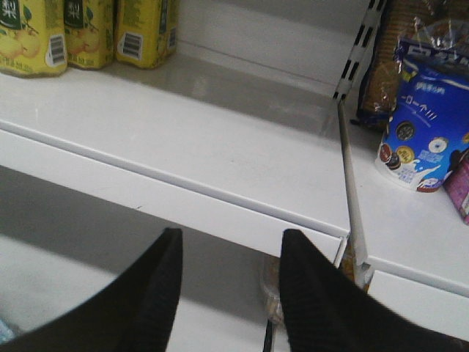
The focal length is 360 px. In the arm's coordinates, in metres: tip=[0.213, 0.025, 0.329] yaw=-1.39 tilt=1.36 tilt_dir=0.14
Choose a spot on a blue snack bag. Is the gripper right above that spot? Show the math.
Blue snack bag: pixel (429, 124)
Spot straight below the gripper: below the picture
Error right in the picture ≈ 0.178 m
Error up in the picture ≈ 0.197 m
Picture right, in the arm's axes = (cos(yaw), sin(yaw)) = (cos(-1.39), sin(-1.39)) = (0.180, -0.984)
Picture up, in the arm's axes = (-sin(yaw), cos(yaw)) = (0.984, 0.180)
Move = error right · picture right + error up · picture up = 0.178 · (0.180, -0.984) + 0.197 · (0.984, 0.180) = (0.226, -0.140) m
Goal = tip + move = (0.213, 0.025) + (0.226, -0.140) = (0.439, -0.115) m
Length of the move = √(0.226² + (-0.140)²) = 0.266 m
Lined up (within 0.02 m)? 0.266 ≥ 0.02, so no
